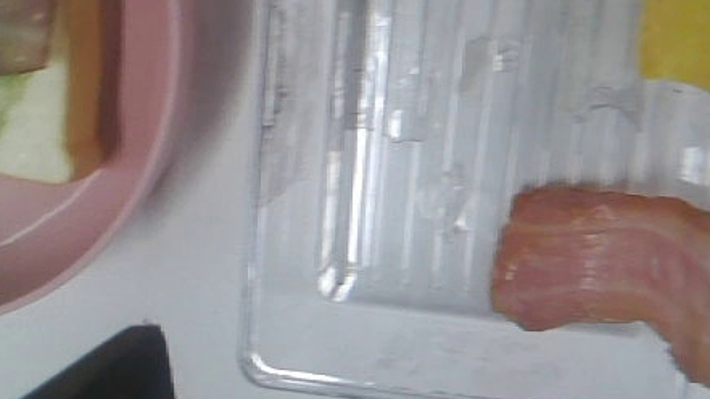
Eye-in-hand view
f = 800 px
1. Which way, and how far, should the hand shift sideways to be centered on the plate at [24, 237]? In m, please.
0.154 left
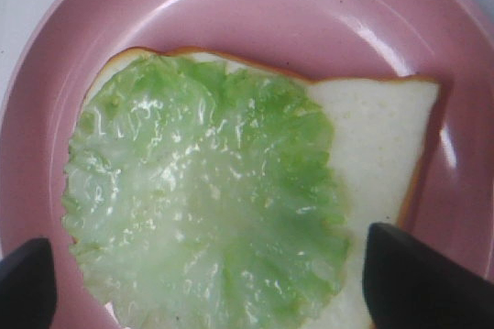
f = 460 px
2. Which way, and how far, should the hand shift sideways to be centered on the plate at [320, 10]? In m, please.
0.046 right
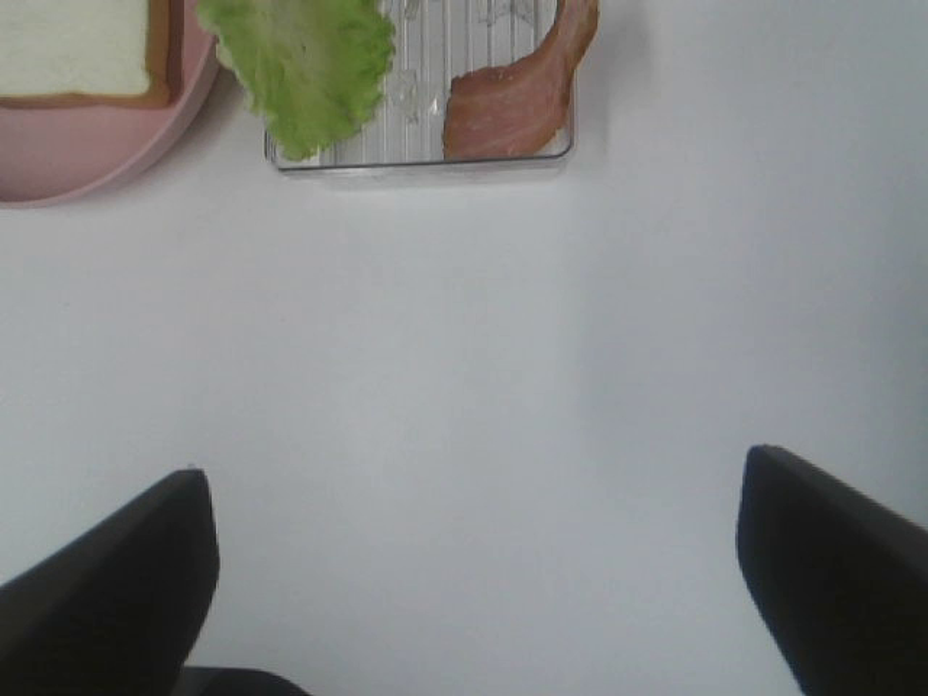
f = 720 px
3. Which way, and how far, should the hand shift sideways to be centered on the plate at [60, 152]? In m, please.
0.199 left
